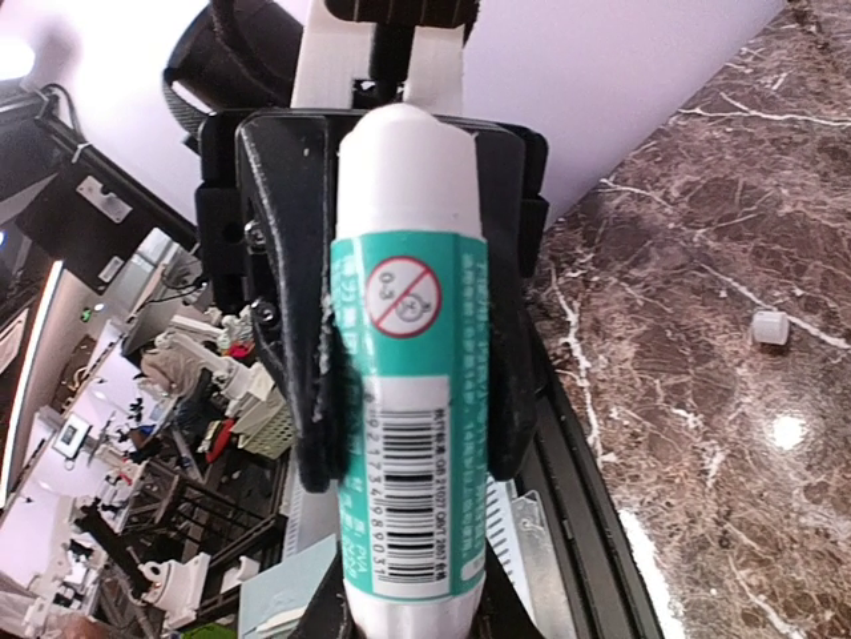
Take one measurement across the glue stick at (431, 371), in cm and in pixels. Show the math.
Physical size ≈ 1.9 cm
Edges: (345, 371), (487, 371)
Size in pixels = 487 - 345 = 142 px
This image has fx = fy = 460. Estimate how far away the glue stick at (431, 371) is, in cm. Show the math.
Distance from the camera = focal length · physical size / size in pixels = 460 · 1.9 / 142 = 6.2 cm
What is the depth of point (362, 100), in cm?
12.2
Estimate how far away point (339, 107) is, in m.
0.121
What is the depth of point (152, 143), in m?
0.568
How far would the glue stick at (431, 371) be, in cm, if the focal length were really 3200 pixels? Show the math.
Distance from the camera = focal length · physical size / size in pixels = 3200 · 1.9 / 142 = 42.8 cm
